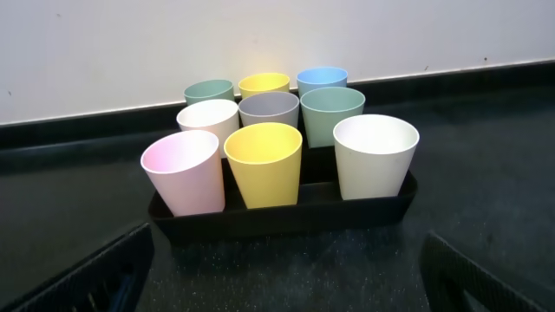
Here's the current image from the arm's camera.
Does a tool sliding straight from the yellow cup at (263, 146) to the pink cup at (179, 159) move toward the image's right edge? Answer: no
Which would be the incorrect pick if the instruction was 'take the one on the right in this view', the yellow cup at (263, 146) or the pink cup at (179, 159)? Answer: the pink cup
